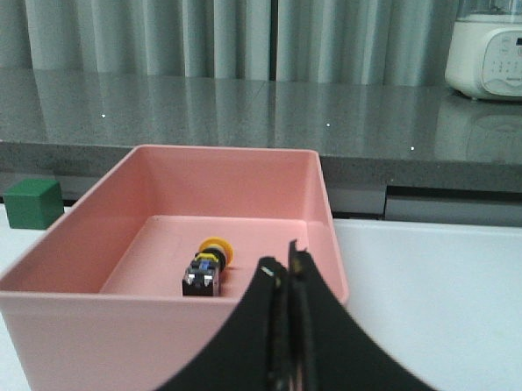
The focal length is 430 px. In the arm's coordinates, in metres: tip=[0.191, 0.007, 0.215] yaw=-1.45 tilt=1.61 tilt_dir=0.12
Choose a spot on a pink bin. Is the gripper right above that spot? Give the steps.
Pink bin: pixel (159, 322)
Where the gripper would land: below the picture
Offset right in the picture ~ -0.083 m
Offset up in the picture ~ 0.140 m
Picture right, in the arm's axes = (cos(yaw), sin(yaw)) = (cos(-1.45), sin(-1.45)) = (0.121, -0.993)
Picture up, in the arm's axes = (-sin(yaw), cos(yaw)) = (0.993, 0.121)
Move = offset right * picture right + offset up * picture up = -0.083 * (0.121, -0.993) + 0.140 * (0.993, 0.121) = (0.129, 0.099) m
Goal = tip + move = (0.191, 0.007) + (0.129, 0.099) = (0.320, 0.106) m
Distance to move = sqrt(0.129**2 + 0.099**2) = 0.163 m
Lined up (within 0.02 m)? 0.163 >= 0.02, so no
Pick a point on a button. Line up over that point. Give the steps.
Button: pixel (208, 267)
Where the gripper would land: below the picture
Offset right in the picture ~ -0.072 m
Offset up in the picture ~ 0.268 m
Picture right, in the arm's axes = (cos(yaw), sin(yaw)) = (cos(-1.45), sin(-1.45)) = (0.121, -0.993)
Picture up, in the arm's axes = (-sin(yaw), cos(yaw)) = (0.993, 0.121)
Move = offset right * picture right + offset up * picture up = -0.072 * (0.121, -0.993) + 0.268 * (0.993, 0.121) = (0.257, 0.104) m
Goal = tip + move = (0.191, 0.007) + (0.257, 0.104) = (0.448, 0.111) m
Distance to move = sqrt(0.257**2 + 0.104**2) = 0.277 m
Lined up to begin with (within 0.02 m)? 0.277 >= 0.02, so no
